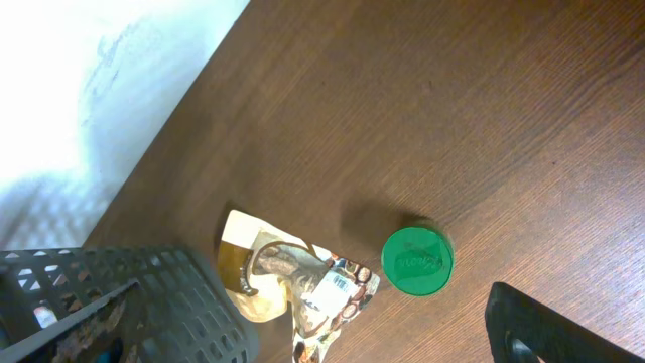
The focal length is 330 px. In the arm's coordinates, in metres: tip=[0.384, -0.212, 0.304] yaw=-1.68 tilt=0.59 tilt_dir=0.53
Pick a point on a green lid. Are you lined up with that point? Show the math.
Green lid: at (417, 256)
Going straight down, the gripper lands at: (411, 225)
Error right in the picture: about 0.006 m
Error up in the picture: about -0.029 m
Picture right, in the arm's axes = (cos(yaw), sin(yaw)) = (cos(-1.68), sin(-1.68)) = (-0.109, -0.994)
Picture up, in the arm's axes = (-sin(yaw), cos(yaw)) = (0.994, -0.109)
Move = error right * picture right + error up * picture up = 0.006 * (-0.109, -0.994) + (-0.029) * (0.994, -0.109) = (-0.029, -0.003) m
New position = tip + move = (0.384, -0.212) + (-0.029, -0.003) = (0.355, -0.215) m
Distance to move = sqrt((-0.029)^2 + (-0.003)^2) = 0.029 m
Lined up (within 0.02 m)? 0.029 >= 0.02, so no
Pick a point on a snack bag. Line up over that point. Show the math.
Snack bag: at (276, 270)
Going straight down, the gripper lands at: (411, 225)
Error right in the picture: about -0.172 m
Error up in the picture: about -0.070 m
Picture right, in the arm's axes = (cos(yaw), sin(yaw)) = (cos(-1.68), sin(-1.68)) = (-0.109, -0.994)
Picture up, in the arm's axes = (-sin(yaw), cos(yaw)) = (0.994, -0.109)
Move = error right * picture right + error up * picture up = -0.172 * (-0.109, -0.994) + (-0.070) * (0.994, -0.109) = (-0.051, 0.179) m
New position = tip + move = (0.384, -0.212) + (-0.051, 0.179) = (0.333, -0.033) m
Distance to move = sqrt((-0.051)^2 + 0.179^2) = 0.186 m
Lined up already (within 0.02 m)? 0.186 >= 0.02, so no
